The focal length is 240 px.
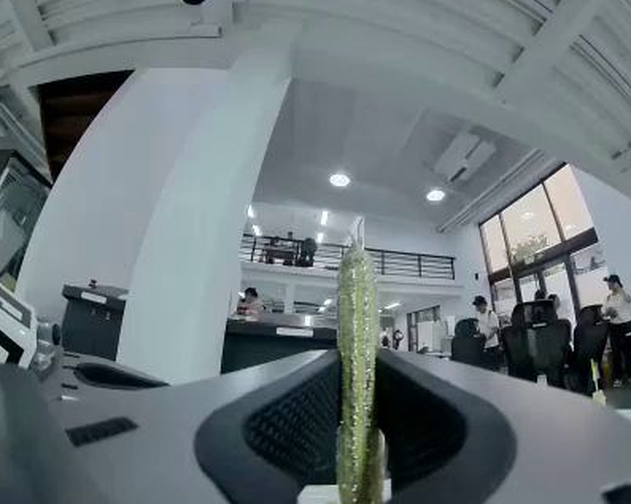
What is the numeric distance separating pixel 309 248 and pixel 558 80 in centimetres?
616.7

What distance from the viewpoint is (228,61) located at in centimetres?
115.7

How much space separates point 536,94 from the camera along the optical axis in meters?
1.090

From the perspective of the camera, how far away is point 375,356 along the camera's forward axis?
0.327 feet

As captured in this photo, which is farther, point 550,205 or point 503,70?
point 550,205

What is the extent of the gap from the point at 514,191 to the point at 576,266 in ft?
7.537

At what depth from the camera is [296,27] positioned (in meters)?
1.050

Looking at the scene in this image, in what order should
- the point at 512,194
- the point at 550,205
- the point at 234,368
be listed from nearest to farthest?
1. the point at 234,368
2. the point at 550,205
3. the point at 512,194

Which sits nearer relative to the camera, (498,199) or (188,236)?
(188,236)

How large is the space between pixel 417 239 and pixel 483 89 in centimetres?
591.5

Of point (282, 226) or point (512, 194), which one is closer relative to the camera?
point (512, 194)

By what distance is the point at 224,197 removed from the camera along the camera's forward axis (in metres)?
0.669

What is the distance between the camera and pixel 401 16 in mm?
953

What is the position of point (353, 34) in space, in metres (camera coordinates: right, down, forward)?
(0.177, -1.288, 1.097)

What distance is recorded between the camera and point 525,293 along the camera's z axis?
4.379 m

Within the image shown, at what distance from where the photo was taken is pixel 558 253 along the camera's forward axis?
339.6 centimetres

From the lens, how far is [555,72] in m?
0.865

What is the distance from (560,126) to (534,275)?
4.529 m

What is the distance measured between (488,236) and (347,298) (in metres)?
7.384

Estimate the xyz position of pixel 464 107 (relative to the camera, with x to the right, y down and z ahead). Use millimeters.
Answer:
(930, -930, 1190)

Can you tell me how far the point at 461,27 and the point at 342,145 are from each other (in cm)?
397.8

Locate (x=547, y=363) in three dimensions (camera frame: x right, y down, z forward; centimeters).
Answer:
(150.5, 79.6, 109.2)

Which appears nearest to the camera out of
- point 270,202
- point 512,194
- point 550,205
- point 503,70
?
point 503,70
